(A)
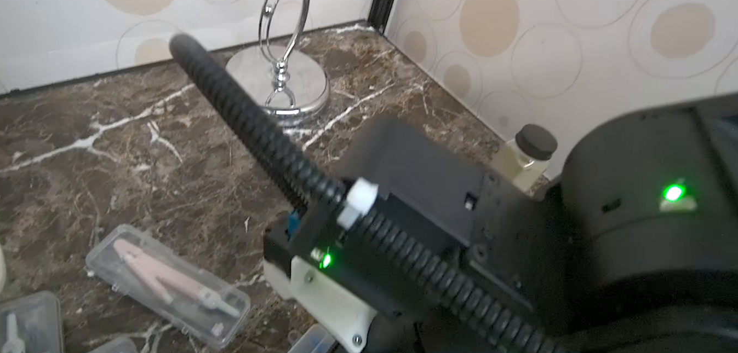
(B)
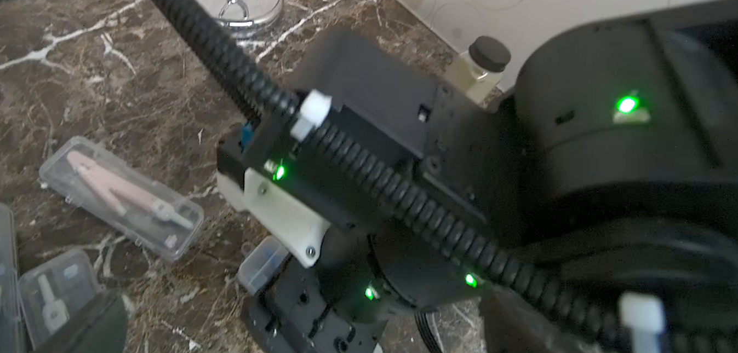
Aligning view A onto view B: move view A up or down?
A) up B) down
A
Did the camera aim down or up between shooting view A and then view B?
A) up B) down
B
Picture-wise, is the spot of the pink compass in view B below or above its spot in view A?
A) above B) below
A
